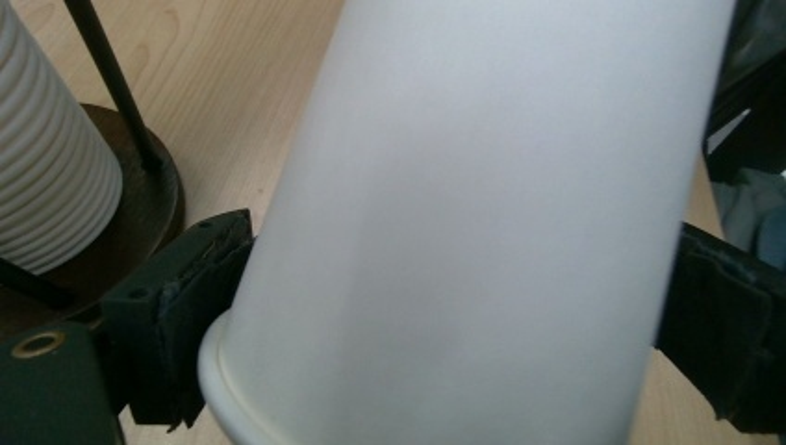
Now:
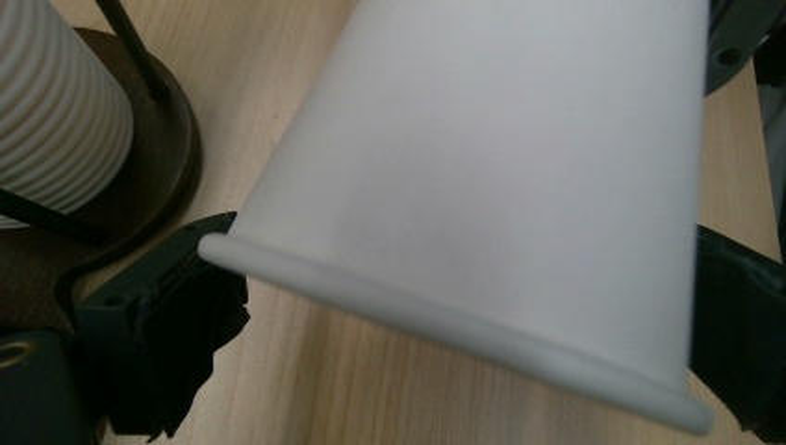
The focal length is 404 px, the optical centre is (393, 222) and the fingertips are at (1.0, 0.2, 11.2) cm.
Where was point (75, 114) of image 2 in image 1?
[67, 175]
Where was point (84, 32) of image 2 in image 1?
[89, 108]
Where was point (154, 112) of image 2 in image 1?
[144, 181]
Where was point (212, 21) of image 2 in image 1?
[211, 104]
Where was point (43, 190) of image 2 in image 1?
[20, 248]
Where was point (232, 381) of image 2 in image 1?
out of view
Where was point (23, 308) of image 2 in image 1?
out of view
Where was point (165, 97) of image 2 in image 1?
[157, 168]
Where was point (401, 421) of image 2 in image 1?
out of view
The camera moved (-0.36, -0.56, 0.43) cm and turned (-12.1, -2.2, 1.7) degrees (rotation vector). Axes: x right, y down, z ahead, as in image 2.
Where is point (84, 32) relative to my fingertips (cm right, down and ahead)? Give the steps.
In image 1: (89, 108)
Lens distortion: small
Corrected for the turn = (89, 108) rotated by (12.1, 2.2, -1.7) degrees = (84, 23)
Shift in y = 23 − 32 = -9 px, too small to triangulate
Depth ≈ 17.2 cm
Right of the camera ≈ -13.3 cm
Down from the camera ≈ -8.2 cm
Offset = (right, down, depth) − fingertips = (-13.3, -8.2, 17.2) − (1.0, 0.2, 11.2) = (-14.3, -8.4, 6.0) cm
Is that point where the fingertips would close? no
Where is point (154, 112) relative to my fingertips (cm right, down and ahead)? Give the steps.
In image 1: (144, 181)
Lens distortion: small
Corrected for the turn = (144, 181) rotated by (12.1, 2.2, -1.7) degrees = (153, 101)
Shift in y = 101 − 112 = -11 px
Pixels from centre = 101 − 222 = -121 px
Depth = (focal length × move down − pixels from centre × move ahead) / shift = (404 × (-0.56) − (-121) × 0.43) / (-11) = (-226.24 − (-52.03)) / (-11) = -174.21 / (-11) = 15.8 cm
Right of the camera = (x − centre x) × depth / focal length = (154 − 393) × 15.8 / 404 = -9.3 cm
Down from the camera = (y − centre y) × depth / focal length = (112 − 222) × 15.8 / 404 = -4.3 cm
Offset = (right, down, depth) − fingertips = (-9.3, -4.3, 15.8) − (1.0, 0.2, 11.2) = (-10.3, -4.5, 4.6) cm
Is that point where the fingertips would close? no
